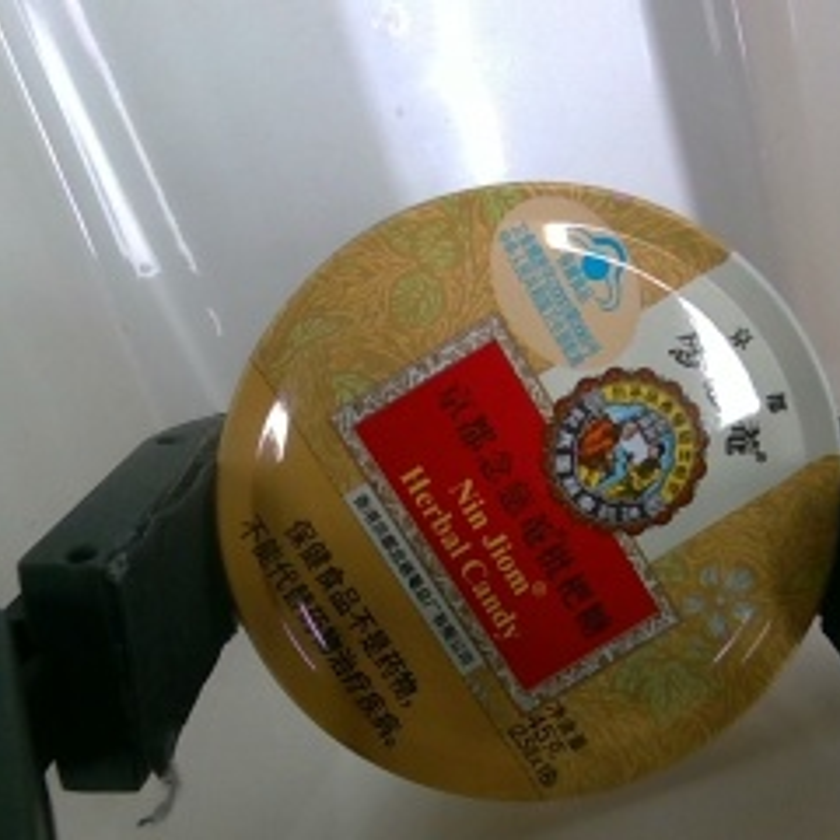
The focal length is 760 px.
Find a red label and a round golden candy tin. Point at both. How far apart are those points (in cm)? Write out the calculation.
Red label: at (544, 575), depth: about 8.3 cm
Round golden candy tin: at (526, 484), depth: about 8.1 cm
Difference in the image plane: about 1.0 cm
Depth difference = 8.3 - 8.1 = 0.2 cm
Total distance = sqrt(difference in the image plane^2 + depth difference^2) = sqrt(1.0^2 + 0.2^2) = 1.0 cm
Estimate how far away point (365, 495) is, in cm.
8.0
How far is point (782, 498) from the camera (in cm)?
8.3
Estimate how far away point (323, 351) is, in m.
0.078
